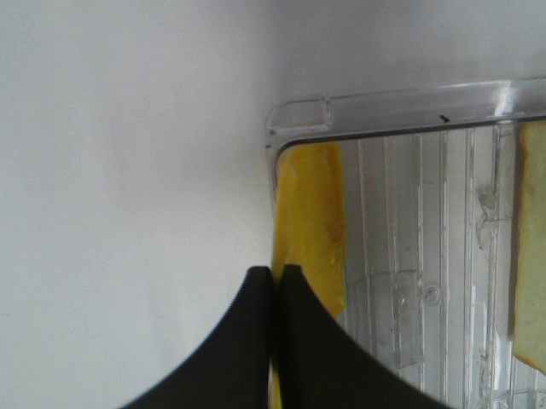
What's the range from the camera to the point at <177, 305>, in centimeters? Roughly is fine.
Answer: It's roughly 20 cm from the lens.
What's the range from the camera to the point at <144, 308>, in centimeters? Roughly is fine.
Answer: It's roughly 20 cm from the lens.
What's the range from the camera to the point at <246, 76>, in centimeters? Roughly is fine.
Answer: It's roughly 18 cm from the lens.
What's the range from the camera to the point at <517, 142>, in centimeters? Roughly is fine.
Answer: It's roughly 18 cm from the lens.
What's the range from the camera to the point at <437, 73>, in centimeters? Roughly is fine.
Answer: It's roughly 18 cm from the lens.
